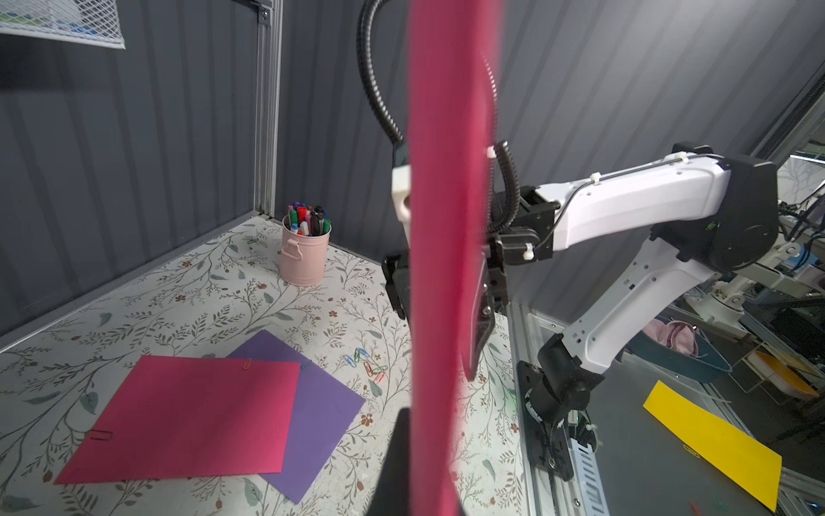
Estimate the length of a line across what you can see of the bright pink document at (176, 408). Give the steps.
Real span ≈ 15.4 cm
Edges: (173, 357), (180, 477)
Span in pixels = sqrt((180 - 173)^2 + (477 - 357)^2) = 120 px
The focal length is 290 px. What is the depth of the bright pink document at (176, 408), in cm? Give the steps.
Distance from the camera = focal length * real span / span in pixels = 290 * 15.4 / 120 = 37.2 cm
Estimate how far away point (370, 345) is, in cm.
53.8
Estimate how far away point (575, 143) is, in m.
0.605
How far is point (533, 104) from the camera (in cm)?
59.1
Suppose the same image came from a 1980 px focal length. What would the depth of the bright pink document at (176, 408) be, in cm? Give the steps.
Distance from the camera = focal length * real span / span in pixels = 1980 * 15.4 / 120 = 254.1 cm
